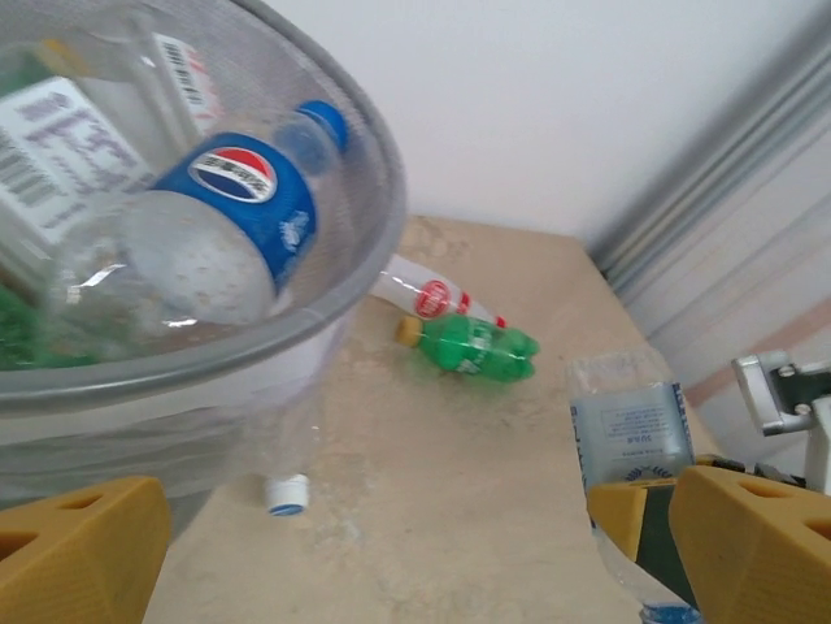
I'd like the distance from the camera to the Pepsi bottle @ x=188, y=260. 5.7 in.
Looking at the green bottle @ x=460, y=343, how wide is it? 2.2 in.
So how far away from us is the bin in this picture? 5.5 in.
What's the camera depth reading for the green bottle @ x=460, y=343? 20.4 in.
